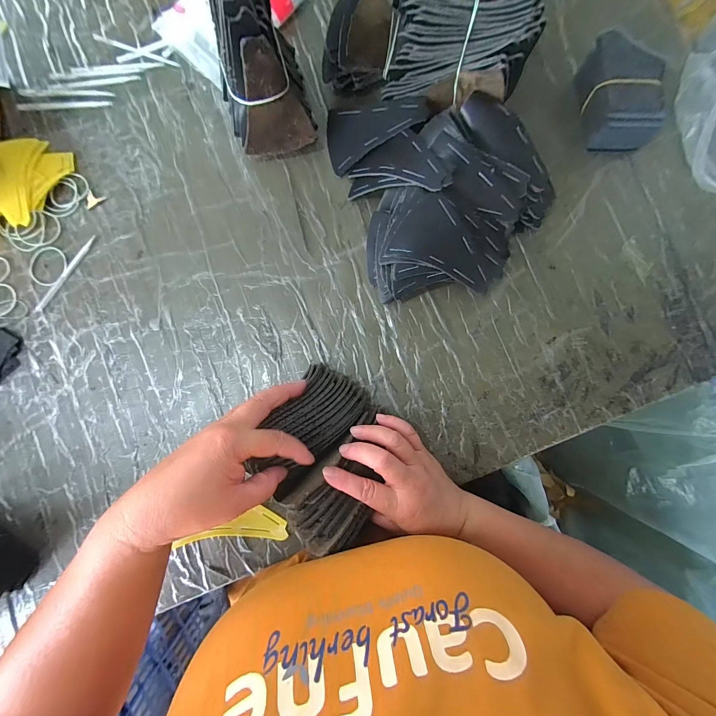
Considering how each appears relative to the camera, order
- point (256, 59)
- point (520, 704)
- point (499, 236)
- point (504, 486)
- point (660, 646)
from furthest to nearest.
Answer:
point (504, 486), point (499, 236), point (256, 59), point (660, 646), point (520, 704)

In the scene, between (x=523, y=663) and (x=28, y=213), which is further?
(x=28, y=213)

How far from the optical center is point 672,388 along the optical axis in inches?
14.32

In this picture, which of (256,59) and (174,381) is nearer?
(256,59)

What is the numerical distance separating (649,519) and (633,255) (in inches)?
20.48

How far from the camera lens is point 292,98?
329 millimetres

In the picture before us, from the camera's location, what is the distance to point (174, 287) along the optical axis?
0.372m

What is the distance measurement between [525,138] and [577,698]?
0.454m

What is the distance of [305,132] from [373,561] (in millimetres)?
440

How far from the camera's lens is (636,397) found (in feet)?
1.192

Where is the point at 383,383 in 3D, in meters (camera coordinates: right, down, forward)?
(0.030, 0.030, 0.364)

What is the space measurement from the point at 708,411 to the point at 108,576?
2.436ft

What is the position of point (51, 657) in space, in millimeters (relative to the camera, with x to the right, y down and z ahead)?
(-198, 194, 200)

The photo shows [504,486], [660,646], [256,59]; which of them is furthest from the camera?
[504,486]

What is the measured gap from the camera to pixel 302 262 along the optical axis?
376 mm

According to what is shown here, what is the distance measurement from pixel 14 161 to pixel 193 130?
0.209 metres

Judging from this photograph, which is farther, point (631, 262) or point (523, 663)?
point (631, 262)

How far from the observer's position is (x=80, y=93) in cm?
38.4

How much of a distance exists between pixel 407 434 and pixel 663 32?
592 millimetres

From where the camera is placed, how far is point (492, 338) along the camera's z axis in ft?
1.208

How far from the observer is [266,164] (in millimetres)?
383

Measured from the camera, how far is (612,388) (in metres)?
0.363

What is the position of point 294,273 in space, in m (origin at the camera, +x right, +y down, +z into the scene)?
(-0.077, -0.102, 0.375)
